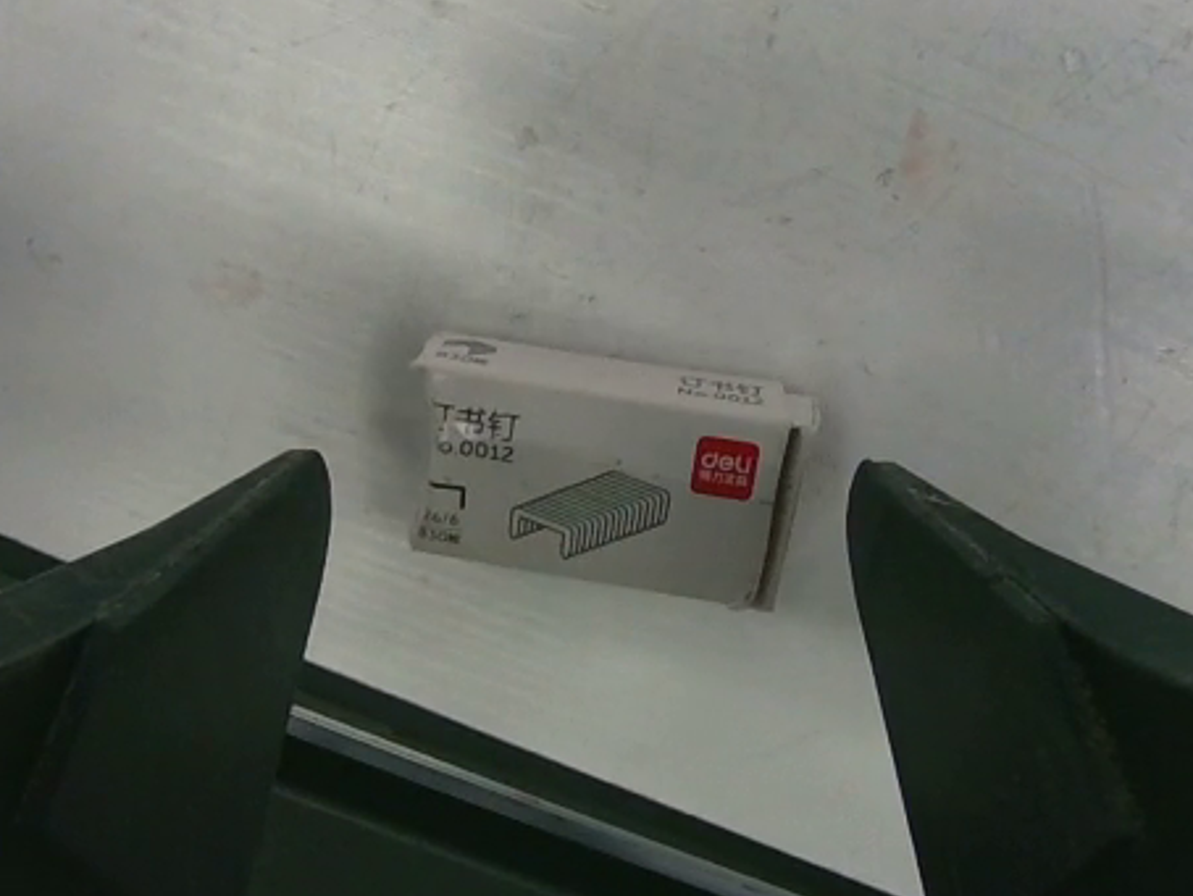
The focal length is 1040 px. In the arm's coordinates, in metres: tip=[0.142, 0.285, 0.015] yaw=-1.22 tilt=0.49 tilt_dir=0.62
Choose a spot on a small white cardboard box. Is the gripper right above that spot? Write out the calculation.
Small white cardboard box: pixel (587, 469)
Where the gripper would land: (586, 478)
Offset right in the picture ≈ 0.001 m
Offset up in the picture ≈ 0.004 m
Picture right, in the arm's axes = (cos(yaw), sin(yaw)) = (cos(-1.22), sin(-1.22)) = (0.344, -0.939)
Picture up, in the arm's axes = (-sin(yaw), cos(yaw)) = (0.939, 0.344)
Move = offset right × picture right + offset up × picture up = 0.001 × (0.344, -0.939) + 0.004 × (0.939, 0.344) = (0.004, 0.000) m
New position = tip + move = (0.142, 0.285) + (0.004, 0.000) = (0.146, 0.285) m
Distance to move = √(0.004² + 0.000²) = 0.004 m
Lined up (within 0.02 m)? 0.004 < 0.02, so yes
